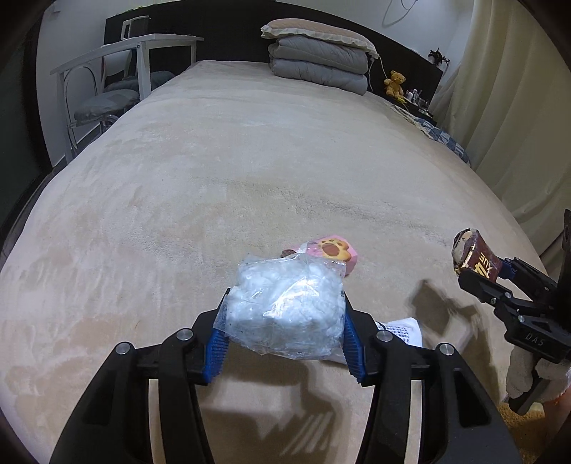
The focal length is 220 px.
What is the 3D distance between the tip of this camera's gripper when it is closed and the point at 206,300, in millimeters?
70

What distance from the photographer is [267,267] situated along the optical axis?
0.10 metres

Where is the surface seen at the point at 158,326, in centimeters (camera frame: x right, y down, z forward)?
(-9.6, 6.5, 13.5)

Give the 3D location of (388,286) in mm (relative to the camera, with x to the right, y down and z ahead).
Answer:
(105, 50, 208)

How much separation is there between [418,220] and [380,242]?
0.354 feet

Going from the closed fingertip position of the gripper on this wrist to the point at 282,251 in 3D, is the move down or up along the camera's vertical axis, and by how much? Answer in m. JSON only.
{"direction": "up", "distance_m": 0.023}

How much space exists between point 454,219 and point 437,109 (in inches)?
75.07

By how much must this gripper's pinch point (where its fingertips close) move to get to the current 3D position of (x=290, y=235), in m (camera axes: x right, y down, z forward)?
(0.003, -0.038, 0.087)

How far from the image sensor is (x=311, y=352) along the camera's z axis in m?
0.09

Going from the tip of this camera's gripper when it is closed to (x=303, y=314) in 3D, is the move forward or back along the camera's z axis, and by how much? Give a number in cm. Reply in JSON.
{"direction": "back", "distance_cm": 4.7}

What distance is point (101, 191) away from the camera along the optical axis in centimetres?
18.7

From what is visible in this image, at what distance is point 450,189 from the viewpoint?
0.43 metres

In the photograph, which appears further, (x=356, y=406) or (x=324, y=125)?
(x=324, y=125)

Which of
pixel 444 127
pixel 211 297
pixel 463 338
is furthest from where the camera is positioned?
pixel 444 127

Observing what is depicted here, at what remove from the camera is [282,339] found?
82mm

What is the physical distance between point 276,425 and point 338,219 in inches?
8.44

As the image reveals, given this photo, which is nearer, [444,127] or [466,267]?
[466,267]

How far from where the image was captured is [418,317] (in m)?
0.19

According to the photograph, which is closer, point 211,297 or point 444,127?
point 211,297

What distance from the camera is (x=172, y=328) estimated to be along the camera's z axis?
0.453ft

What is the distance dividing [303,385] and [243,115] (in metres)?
0.47

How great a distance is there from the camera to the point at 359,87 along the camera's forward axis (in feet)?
3.54

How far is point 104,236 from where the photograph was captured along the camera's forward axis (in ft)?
0.53

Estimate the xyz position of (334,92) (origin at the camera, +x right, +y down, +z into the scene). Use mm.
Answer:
(237, -735, 913)

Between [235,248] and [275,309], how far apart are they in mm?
120

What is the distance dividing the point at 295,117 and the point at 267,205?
33.8 cm

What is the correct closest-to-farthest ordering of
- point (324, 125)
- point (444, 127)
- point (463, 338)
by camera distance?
point (463, 338), point (324, 125), point (444, 127)
